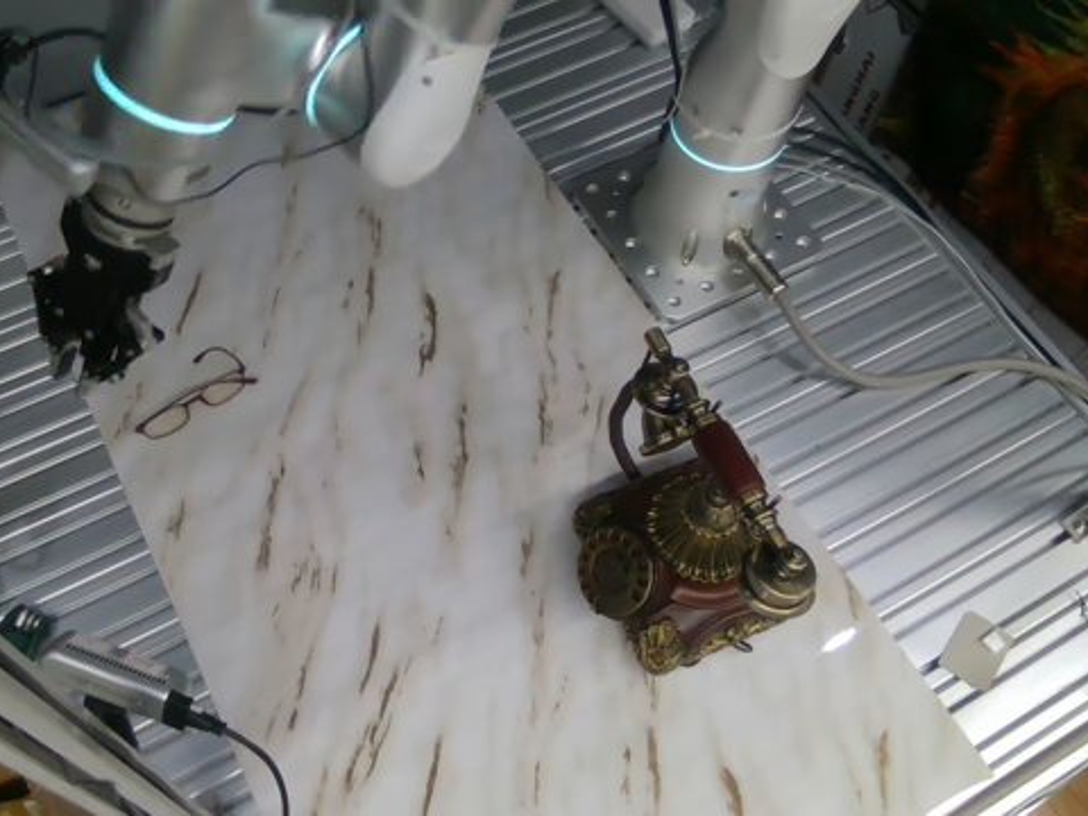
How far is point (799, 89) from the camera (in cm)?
100.8
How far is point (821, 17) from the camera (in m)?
0.914
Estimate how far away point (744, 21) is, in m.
0.931
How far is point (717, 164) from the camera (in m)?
1.083
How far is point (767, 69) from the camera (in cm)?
96.3
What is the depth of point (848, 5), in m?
0.927
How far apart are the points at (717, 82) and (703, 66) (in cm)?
2.2
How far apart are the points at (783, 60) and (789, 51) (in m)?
0.012
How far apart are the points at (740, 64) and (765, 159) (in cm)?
14.1
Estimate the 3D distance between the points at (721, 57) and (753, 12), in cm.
7.4
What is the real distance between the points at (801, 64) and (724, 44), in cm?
7.4
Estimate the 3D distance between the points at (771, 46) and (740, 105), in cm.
8.3
